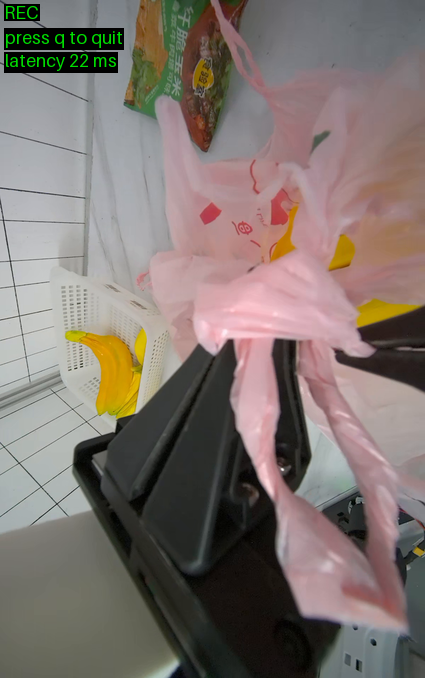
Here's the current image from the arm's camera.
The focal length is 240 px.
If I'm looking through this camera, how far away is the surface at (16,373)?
The camera is 26.0 in from the surface at (16,373).

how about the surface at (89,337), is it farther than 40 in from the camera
No.

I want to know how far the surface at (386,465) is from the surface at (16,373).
Best guess: 31.8 in.

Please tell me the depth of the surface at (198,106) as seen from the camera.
The surface at (198,106) sits about 11.8 in away.

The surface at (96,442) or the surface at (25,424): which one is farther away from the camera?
The surface at (25,424) is farther.

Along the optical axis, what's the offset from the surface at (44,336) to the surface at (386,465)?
Close to -22.7 in.

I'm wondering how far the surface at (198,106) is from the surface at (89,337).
About 18.7 in, straight-line.

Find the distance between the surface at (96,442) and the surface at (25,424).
It's about 27.9 in.

